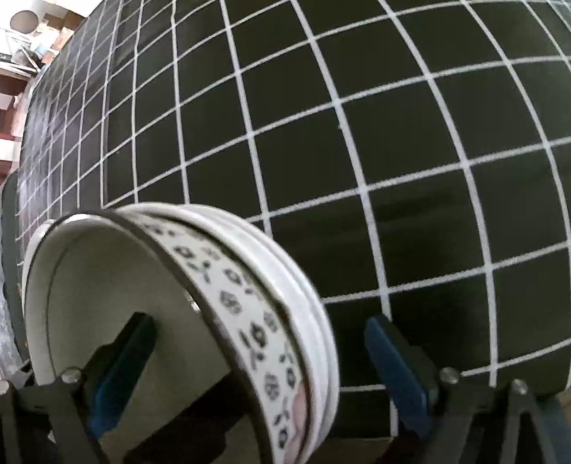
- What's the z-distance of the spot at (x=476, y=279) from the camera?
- ~4 in
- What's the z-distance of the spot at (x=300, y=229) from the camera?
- ~6 in
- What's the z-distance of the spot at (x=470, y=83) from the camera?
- ~4 in
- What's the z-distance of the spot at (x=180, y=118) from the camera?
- ~7 in
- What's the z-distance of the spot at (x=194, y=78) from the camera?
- ~7 in
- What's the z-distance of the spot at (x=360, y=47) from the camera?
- ~5 in
